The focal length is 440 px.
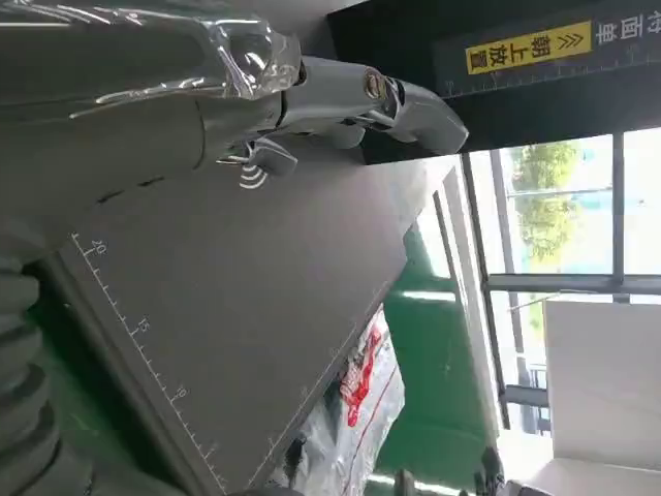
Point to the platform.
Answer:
(252, 300)

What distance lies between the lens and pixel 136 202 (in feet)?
0.816

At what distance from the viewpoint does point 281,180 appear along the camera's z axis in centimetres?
36.5

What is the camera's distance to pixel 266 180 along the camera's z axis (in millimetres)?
350

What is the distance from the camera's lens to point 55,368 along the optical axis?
22.7cm

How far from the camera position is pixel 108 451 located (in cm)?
24.9

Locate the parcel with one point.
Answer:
(366, 404)
